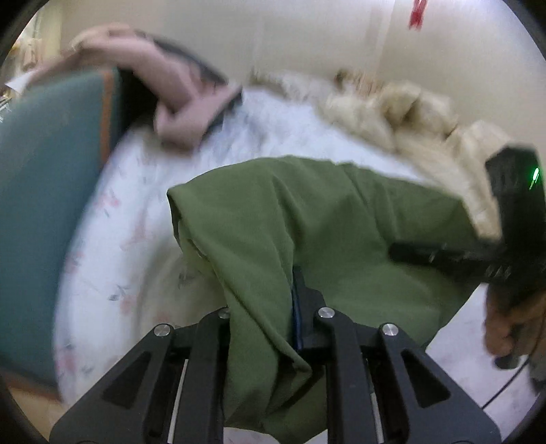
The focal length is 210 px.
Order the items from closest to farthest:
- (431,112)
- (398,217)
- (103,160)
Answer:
(398,217) < (103,160) < (431,112)

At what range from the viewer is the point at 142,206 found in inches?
9.65

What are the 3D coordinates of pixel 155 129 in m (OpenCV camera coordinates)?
(-0.238, -0.181, 0.342)

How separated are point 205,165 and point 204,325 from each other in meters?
0.336

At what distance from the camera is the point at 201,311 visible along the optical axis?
17.5 cm

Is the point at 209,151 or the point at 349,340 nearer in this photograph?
the point at 349,340

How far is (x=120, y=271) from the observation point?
0.170 metres

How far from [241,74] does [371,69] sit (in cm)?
95.3

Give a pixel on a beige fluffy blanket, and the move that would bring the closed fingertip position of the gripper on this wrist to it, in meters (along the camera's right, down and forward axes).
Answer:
(392, 109), offset (0.430, -0.439, 0.474)

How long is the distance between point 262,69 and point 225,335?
4.163ft

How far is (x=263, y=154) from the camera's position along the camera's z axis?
43.2 centimetres

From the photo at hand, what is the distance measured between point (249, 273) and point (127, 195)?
27.0cm

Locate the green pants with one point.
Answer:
[307, 212]

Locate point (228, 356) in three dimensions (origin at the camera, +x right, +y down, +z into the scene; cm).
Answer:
(-1.7, 5.0, 6.3)

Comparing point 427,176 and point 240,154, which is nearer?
point 240,154

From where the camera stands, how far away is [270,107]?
2.410 ft

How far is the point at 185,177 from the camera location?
31.9 cm

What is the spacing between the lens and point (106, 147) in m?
0.313

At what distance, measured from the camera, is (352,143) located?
1.981 ft

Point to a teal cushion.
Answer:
(44,191)
